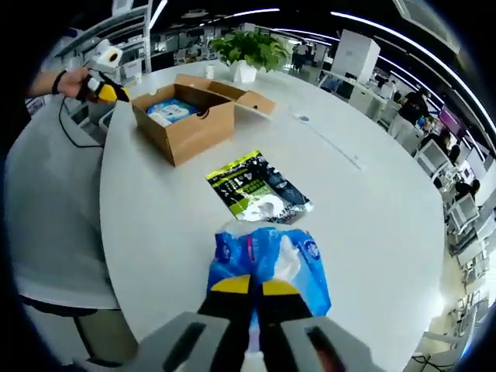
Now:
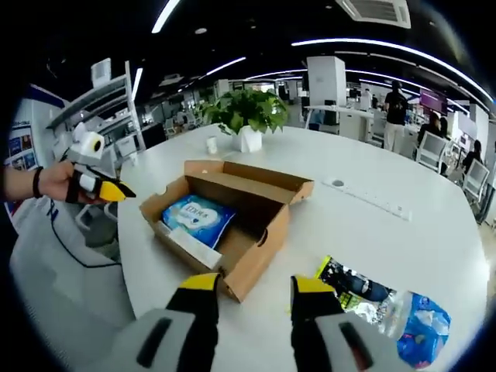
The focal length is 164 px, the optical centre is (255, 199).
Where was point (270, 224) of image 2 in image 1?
[213, 107]
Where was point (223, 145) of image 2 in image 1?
[220, 73]
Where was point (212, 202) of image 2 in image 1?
[188, 105]
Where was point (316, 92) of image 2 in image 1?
[341, 63]
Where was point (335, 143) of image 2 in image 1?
[325, 98]
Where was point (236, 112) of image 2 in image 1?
[237, 47]
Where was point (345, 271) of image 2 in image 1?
[268, 167]
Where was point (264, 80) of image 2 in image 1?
[293, 35]
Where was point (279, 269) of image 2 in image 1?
[217, 153]
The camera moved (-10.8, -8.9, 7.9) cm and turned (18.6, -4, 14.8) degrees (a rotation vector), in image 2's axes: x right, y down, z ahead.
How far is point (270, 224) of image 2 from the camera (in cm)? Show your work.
Same point in image 1: (213, 107)
Lens distortion: too large to triangulate
Depth by eye ≈ 22.0 cm
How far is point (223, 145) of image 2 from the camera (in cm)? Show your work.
Same point in image 1: (220, 73)
Lens distortion: too large to triangulate
Depth by eye ≈ 89.3 cm
